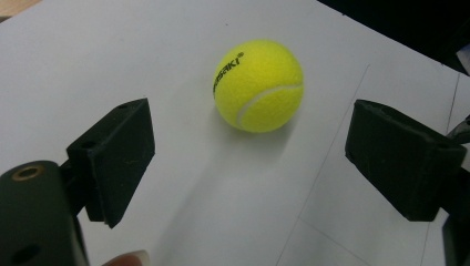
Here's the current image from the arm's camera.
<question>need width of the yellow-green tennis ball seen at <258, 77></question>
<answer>60 mm</answer>
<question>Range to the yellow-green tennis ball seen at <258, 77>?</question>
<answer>148 mm</answer>
